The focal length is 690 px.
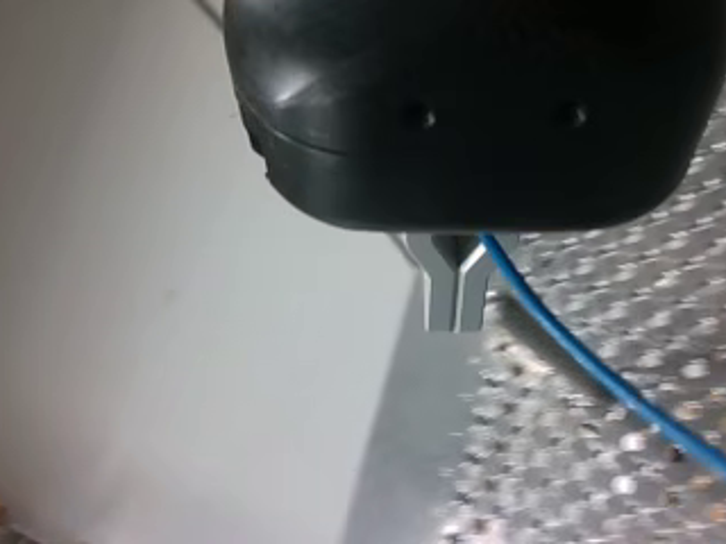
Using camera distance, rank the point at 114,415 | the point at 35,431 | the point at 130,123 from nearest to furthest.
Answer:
1. the point at 114,415
2. the point at 35,431
3. the point at 130,123

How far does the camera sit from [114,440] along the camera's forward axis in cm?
139.4

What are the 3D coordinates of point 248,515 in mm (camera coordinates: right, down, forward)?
(-198, 424, 1200)

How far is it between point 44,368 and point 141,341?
279 mm

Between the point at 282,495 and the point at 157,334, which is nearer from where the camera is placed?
the point at 282,495

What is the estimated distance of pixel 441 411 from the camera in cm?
36.0

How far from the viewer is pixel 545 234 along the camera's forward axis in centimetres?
36.2

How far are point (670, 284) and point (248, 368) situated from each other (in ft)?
3.44

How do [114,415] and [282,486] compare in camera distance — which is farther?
[114,415]

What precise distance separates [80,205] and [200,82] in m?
0.41

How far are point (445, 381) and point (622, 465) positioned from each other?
3.84 inches

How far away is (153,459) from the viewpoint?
4.379ft

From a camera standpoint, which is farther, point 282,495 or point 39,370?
point 39,370

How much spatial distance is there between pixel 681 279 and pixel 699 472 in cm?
8.9

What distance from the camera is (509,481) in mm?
332

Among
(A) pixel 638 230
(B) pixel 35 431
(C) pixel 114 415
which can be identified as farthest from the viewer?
(B) pixel 35 431

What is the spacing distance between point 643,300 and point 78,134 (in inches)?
67.31

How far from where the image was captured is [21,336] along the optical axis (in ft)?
5.34

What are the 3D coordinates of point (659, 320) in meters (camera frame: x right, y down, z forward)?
(0.141, 0.023, 0.321)

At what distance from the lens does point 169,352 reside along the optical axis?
4.594 feet

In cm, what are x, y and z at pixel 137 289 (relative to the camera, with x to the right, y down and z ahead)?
(-47.9, 3.7, 149.9)

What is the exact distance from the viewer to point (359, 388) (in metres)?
1.17

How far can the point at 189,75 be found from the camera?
1650mm
